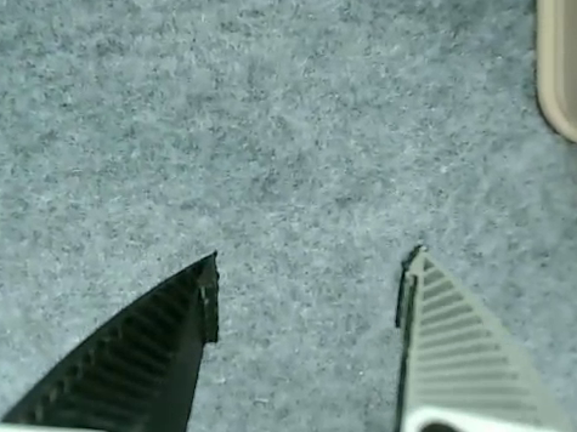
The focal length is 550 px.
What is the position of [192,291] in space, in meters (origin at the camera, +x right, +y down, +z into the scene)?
(-0.021, 0.017, 0.120)

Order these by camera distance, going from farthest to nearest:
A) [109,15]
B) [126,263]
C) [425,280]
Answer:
[126,263], [109,15], [425,280]

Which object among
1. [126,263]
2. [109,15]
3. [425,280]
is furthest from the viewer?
[126,263]

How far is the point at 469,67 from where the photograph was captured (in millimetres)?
148

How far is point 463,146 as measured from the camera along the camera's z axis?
0.15 meters

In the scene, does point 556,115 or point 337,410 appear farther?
point 337,410

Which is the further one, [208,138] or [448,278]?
[208,138]

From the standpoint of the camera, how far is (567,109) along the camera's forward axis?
146 millimetres

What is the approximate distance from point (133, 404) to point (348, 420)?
0.11 metres

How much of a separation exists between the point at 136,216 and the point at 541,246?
0.12m

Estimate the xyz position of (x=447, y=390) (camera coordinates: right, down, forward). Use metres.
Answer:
(0.024, 0.026, 0.087)

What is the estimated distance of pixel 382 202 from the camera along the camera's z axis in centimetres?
15.8

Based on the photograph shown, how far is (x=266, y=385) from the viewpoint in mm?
173

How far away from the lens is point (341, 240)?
0.16 metres

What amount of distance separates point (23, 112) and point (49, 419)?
0.10 m

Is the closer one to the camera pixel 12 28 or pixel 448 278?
pixel 448 278

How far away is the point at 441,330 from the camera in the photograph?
4.03 inches

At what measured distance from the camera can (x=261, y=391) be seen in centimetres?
17.3

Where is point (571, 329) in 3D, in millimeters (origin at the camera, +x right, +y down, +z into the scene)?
(83, 33, 170)

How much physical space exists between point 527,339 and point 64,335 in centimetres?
13.9

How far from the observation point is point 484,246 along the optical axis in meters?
0.16

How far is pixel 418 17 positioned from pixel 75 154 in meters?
0.10

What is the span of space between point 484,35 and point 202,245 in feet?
0.31
